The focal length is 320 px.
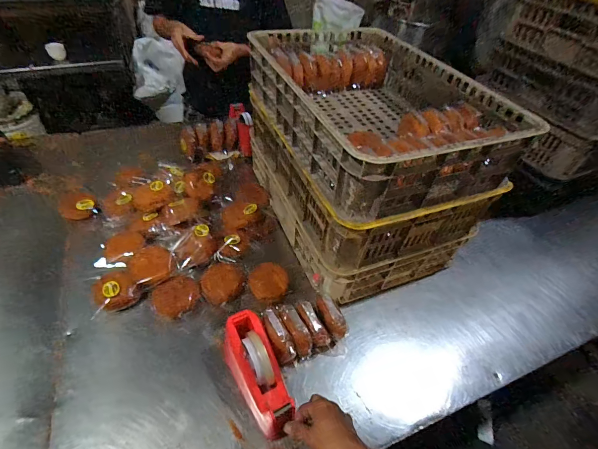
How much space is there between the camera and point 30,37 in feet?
6.196

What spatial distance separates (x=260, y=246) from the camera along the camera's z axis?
0.843 m

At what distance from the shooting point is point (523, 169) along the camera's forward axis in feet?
3.325

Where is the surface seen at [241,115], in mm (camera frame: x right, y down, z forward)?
(-194, -366, 1068)

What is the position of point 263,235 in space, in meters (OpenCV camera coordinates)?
(-0.095, 0.028, 0.854)

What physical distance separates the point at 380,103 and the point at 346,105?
4.03 inches

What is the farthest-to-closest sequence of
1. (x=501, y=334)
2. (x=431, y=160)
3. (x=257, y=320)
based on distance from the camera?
1. (x=501, y=334)
2. (x=257, y=320)
3. (x=431, y=160)

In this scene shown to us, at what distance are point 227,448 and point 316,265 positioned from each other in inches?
14.40

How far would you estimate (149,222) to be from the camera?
2.655ft

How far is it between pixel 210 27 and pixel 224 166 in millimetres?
569

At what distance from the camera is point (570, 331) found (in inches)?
29.35

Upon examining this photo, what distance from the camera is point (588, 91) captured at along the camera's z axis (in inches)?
30.04

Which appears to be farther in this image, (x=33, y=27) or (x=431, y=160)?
(x=33, y=27)

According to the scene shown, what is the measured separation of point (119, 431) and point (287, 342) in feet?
1.037

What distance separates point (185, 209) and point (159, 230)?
82mm

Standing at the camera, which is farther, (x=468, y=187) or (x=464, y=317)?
(x=464, y=317)

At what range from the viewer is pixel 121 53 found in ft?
7.237

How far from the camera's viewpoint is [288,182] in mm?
774

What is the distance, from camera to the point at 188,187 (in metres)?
0.866

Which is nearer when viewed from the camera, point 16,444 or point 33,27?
point 16,444

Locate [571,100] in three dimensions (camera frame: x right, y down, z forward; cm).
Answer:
(68.6, -31.3, 80.0)

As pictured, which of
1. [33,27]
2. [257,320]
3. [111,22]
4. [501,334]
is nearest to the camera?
[257,320]

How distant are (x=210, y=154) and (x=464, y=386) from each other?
956mm
